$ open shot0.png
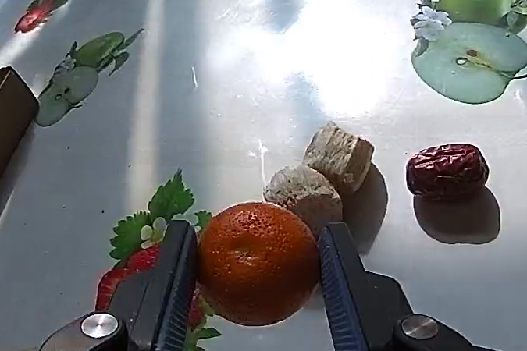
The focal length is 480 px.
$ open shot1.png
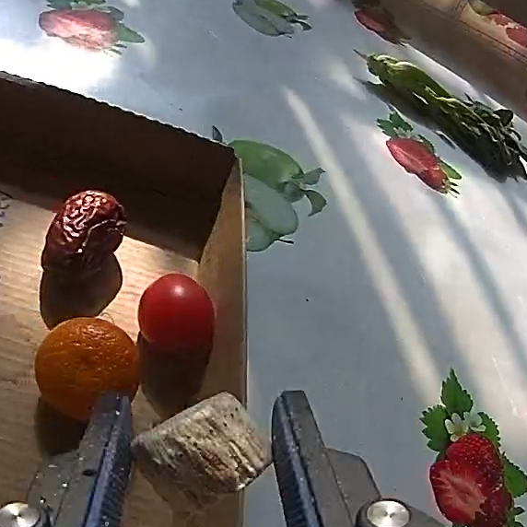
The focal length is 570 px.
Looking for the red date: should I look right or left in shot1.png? Left.
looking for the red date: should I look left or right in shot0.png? Right.
